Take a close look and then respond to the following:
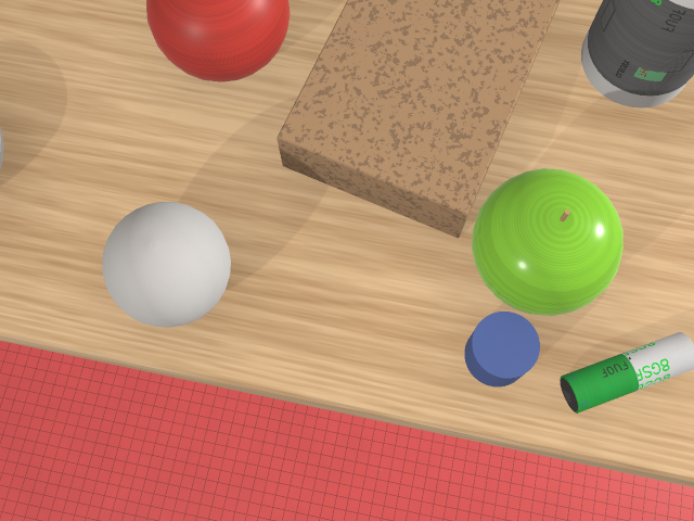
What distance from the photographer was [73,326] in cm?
45.4

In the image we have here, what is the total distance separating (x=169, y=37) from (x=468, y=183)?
18.3 cm

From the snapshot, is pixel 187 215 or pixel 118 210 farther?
pixel 118 210

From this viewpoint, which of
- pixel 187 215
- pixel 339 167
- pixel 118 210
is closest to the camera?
pixel 187 215

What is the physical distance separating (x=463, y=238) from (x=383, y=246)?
0.153 feet

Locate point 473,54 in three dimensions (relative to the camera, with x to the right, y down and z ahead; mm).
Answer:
(71, -116, 456)

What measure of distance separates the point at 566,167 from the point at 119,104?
0.273 meters

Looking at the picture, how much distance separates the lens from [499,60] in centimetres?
45.5

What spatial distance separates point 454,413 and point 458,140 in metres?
0.148

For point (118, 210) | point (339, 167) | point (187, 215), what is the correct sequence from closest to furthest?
point (187, 215) < point (339, 167) < point (118, 210)

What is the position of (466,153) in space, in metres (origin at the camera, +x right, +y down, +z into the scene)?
(0.065, -0.058, 0.439)

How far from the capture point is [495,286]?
416 millimetres

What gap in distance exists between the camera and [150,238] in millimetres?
399

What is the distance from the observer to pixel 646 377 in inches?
16.65

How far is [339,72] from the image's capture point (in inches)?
17.88

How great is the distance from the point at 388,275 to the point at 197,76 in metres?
0.159

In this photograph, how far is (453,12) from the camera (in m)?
0.465

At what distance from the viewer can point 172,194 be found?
47.7 centimetres

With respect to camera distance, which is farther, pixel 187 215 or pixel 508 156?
pixel 508 156

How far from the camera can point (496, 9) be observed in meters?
0.465

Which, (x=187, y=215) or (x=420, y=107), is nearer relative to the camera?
(x=187, y=215)

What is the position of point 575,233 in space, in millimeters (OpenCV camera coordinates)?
(111, -13, 392)

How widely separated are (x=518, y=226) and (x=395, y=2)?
0.160m
